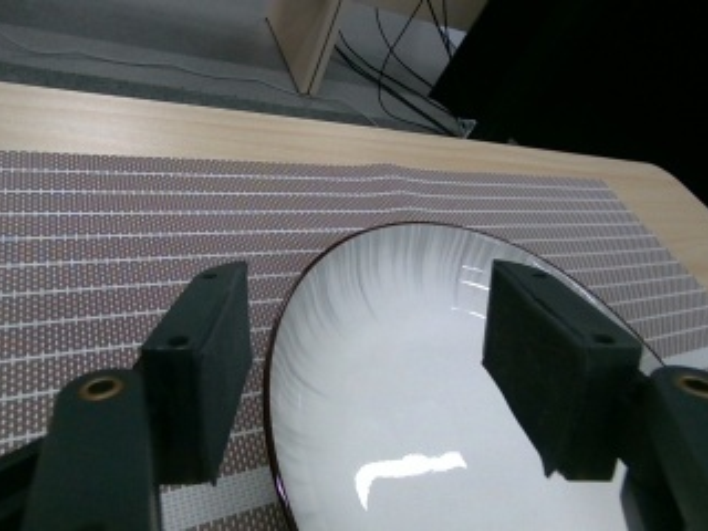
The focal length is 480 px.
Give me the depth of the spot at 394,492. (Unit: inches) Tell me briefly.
About 6.6 inches from the camera.
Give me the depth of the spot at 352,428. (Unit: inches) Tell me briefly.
About 6.9 inches from the camera.
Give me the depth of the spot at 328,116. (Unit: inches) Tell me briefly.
About 61.6 inches from the camera.
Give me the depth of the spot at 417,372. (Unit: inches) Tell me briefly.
About 8.0 inches from the camera.
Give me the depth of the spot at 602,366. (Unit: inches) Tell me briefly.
About 2.8 inches from the camera.
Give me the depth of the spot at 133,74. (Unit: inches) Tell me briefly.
About 52.0 inches from the camera.
